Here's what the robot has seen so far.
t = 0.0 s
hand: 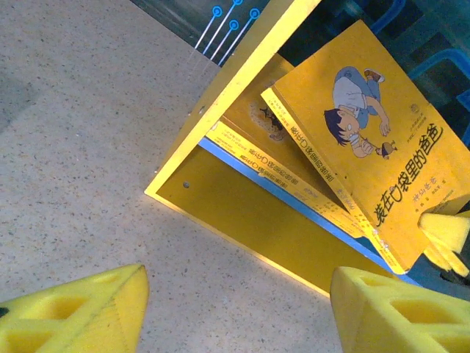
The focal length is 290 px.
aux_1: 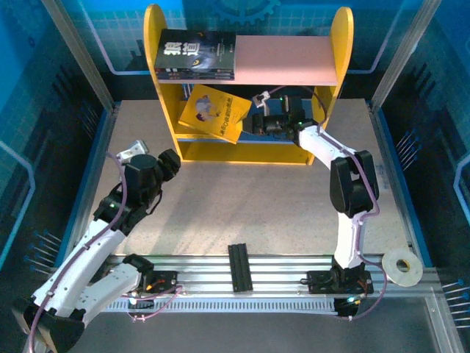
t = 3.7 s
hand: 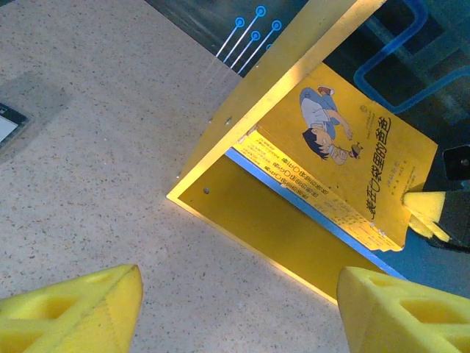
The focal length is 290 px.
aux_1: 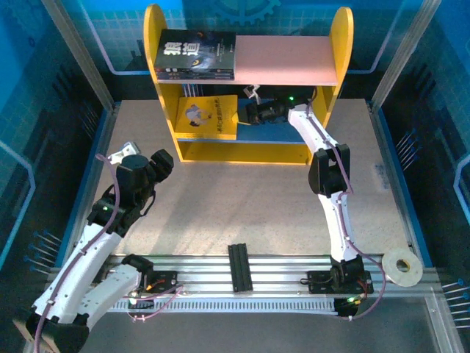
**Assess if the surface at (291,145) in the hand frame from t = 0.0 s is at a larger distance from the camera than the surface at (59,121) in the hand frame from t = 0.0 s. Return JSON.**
{"result": false}

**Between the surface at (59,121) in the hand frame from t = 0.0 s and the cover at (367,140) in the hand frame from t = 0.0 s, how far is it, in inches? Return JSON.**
{"result_in": 13.8}

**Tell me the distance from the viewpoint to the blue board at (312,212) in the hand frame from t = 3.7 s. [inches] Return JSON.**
{"result_in": 12.3}

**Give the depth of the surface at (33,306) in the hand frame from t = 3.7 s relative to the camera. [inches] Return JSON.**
{"result_in": 2.6}

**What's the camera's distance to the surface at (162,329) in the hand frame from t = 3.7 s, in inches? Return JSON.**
{"result_in": 12.1}

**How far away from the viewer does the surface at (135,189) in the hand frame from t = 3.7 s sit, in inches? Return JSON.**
{"result_in": 14.2}

